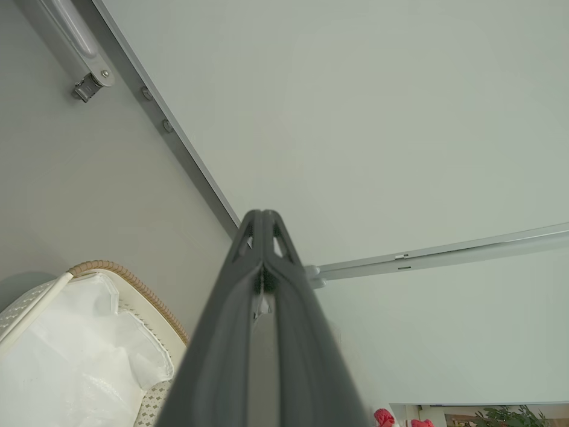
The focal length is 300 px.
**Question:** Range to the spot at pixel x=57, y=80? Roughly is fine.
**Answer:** 49 centimetres

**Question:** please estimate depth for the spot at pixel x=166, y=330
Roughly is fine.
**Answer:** 46 centimetres

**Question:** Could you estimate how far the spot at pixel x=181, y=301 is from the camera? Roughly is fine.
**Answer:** 68 centimetres

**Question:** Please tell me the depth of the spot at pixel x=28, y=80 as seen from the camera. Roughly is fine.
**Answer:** 44 centimetres

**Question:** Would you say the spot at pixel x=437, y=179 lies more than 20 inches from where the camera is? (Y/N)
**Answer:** Y

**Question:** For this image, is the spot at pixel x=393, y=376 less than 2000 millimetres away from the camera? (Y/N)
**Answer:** Y

